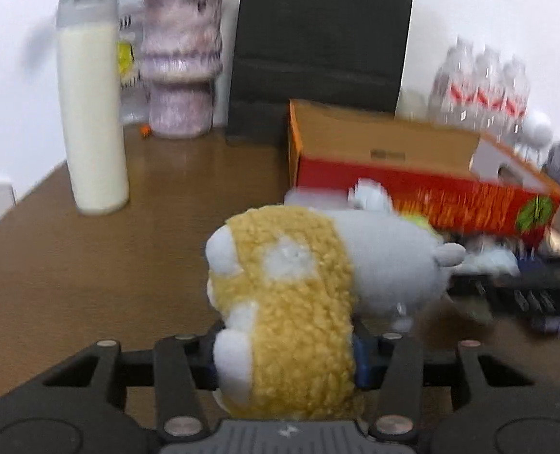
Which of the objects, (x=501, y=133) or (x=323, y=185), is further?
(x=501, y=133)

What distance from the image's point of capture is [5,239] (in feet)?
0.972

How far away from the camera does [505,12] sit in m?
0.499

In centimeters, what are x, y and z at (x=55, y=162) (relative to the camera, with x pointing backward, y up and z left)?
(-69.5, 14.7, 50.9)

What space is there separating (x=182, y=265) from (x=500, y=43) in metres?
0.686

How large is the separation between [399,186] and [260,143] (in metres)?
0.277

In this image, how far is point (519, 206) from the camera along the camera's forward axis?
342mm

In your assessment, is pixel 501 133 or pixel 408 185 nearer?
pixel 408 185

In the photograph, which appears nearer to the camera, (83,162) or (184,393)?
(184,393)

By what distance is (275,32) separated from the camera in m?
0.471

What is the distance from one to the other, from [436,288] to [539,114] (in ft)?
2.134

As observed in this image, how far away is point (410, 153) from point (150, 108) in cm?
43.2

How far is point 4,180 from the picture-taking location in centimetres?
72.4

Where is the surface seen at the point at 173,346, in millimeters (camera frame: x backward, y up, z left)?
(-97, -34, 31)

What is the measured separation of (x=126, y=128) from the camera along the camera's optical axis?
58.1 centimetres

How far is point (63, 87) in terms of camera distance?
0.898ft

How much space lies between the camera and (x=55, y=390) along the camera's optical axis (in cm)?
6.2
